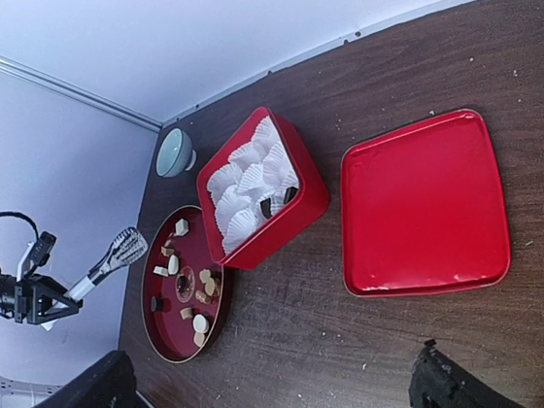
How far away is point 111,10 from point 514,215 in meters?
0.69

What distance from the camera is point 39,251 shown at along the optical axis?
42.1 centimetres

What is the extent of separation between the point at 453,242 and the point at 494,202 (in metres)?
0.06

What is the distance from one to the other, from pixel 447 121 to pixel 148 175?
31.43 inches

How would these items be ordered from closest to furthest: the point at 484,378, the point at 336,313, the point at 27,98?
1. the point at 484,378
2. the point at 336,313
3. the point at 27,98

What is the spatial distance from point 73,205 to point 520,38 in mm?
987

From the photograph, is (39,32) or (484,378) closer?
(484,378)

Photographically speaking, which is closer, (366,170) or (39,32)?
(366,170)

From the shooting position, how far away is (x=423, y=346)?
11.24 inches

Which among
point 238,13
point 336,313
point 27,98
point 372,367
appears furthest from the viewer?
point 27,98

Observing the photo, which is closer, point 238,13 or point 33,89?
point 238,13

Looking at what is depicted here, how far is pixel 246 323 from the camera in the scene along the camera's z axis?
0.47 m

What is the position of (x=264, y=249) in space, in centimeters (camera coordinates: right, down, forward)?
(-1.0, 6.2, 45.2)

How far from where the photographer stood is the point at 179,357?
54.7cm

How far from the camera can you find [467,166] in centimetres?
29.9

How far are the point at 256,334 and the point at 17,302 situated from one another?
36.4 cm

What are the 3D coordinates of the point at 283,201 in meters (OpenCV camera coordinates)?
(0.015, -0.003, 0.452)

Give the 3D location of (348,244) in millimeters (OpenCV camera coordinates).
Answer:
(89, 47, 379)

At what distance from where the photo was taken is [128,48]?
609mm

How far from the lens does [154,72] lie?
691 millimetres

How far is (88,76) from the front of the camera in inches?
28.59

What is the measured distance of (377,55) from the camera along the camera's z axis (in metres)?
0.42

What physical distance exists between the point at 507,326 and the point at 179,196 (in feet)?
2.17
